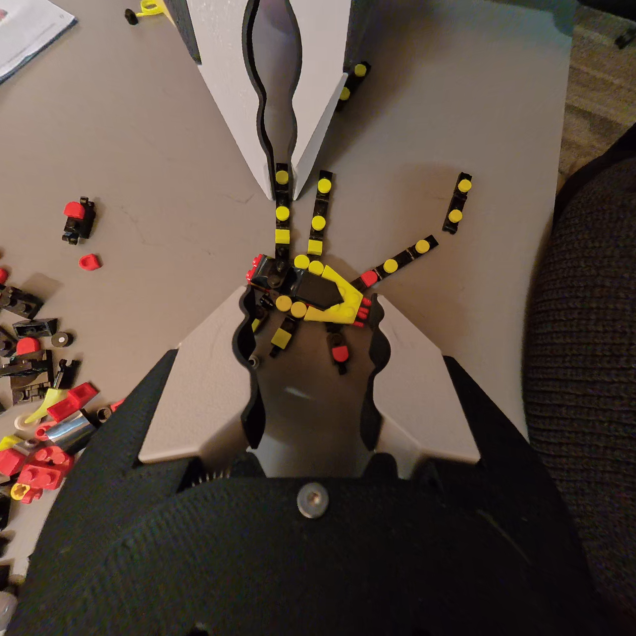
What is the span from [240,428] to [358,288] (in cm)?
10.5

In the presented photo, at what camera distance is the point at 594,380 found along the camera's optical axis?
12.4 cm

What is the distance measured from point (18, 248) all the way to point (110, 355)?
0.077 metres

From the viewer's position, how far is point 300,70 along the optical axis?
11.5 cm

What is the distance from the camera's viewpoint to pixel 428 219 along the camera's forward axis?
17.5cm

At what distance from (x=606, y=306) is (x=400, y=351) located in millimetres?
116

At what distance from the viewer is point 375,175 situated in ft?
0.580

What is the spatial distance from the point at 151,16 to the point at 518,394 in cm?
34.0

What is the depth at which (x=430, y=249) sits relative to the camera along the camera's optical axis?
0.166 m

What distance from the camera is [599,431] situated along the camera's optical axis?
12.2 centimetres

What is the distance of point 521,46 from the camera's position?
0.703 ft

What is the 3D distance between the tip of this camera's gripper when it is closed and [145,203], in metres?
0.113

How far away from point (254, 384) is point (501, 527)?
64 mm

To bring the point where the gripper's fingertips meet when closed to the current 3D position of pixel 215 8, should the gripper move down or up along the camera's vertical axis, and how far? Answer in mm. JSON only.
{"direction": "up", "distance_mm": 101}

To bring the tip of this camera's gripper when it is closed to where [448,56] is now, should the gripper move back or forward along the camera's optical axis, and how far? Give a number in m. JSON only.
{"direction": "forward", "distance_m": 0.051}

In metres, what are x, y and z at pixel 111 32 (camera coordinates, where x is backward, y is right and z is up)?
(-0.174, -0.135, 0.186)

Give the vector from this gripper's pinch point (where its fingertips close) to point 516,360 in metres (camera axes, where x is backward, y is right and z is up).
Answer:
(-0.009, 0.120, -0.040)

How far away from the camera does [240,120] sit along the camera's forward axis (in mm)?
126

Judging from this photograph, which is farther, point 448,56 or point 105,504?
point 448,56

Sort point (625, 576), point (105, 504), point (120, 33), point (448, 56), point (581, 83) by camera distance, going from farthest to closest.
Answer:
point (581, 83)
point (448, 56)
point (120, 33)
point (625, 576)
point (105, 504)

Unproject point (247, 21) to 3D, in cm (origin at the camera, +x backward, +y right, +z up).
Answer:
(-10.2, -2.7, 11.4)

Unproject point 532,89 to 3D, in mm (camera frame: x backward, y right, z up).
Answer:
(-207, 167, 177)

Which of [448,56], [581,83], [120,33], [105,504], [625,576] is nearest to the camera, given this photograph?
[105,504]

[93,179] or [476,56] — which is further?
[476,56]

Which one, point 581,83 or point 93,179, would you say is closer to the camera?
point 93,179

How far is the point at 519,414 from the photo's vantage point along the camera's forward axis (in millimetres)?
155

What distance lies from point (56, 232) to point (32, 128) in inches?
2.70
